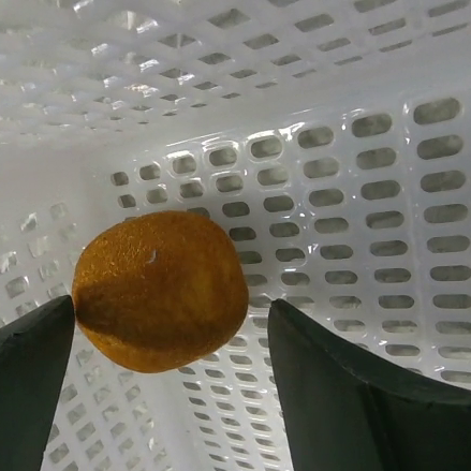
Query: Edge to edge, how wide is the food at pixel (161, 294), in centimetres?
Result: 6.1
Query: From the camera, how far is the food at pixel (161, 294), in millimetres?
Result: 140
